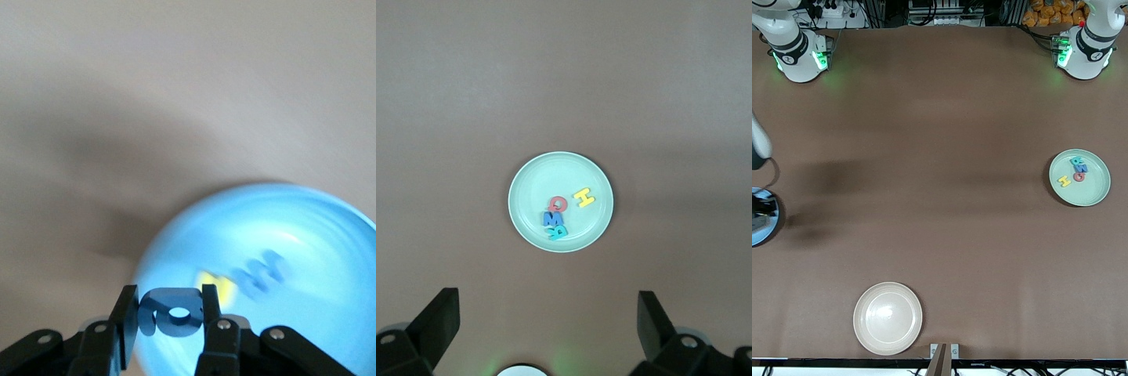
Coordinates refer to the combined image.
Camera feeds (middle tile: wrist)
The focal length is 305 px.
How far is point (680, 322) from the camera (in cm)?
67.1
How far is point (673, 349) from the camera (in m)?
0.10
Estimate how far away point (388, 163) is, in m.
0.58
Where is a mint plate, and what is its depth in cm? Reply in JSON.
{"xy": [527, 184], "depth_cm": 58.8}
